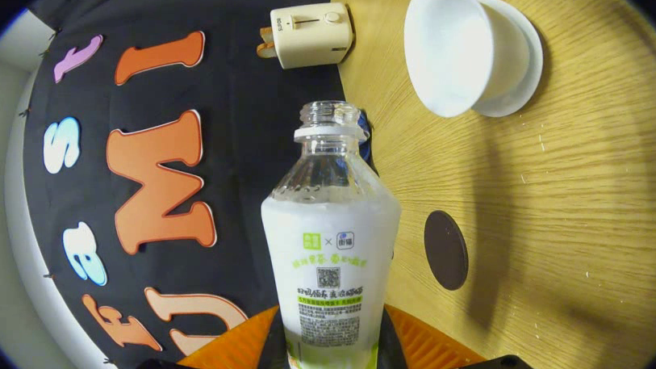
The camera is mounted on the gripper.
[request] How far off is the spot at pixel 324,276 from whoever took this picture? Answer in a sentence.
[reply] The z-distance from the camera to the spot at pixel 324,276 is 85mm.
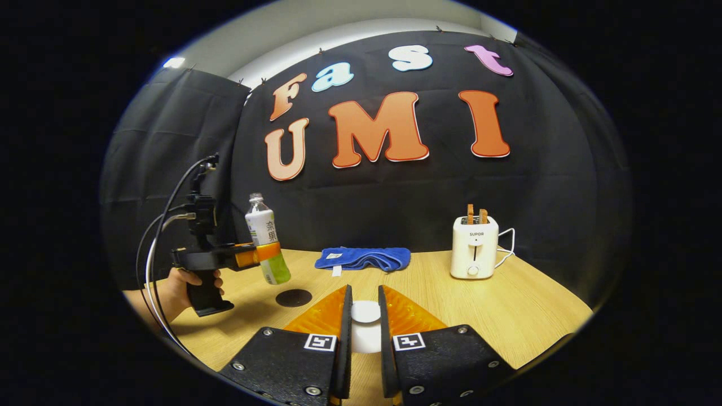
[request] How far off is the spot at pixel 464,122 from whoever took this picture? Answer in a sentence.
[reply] The z-distance from the camera to the spot at pixel 464,122 is 460mm.
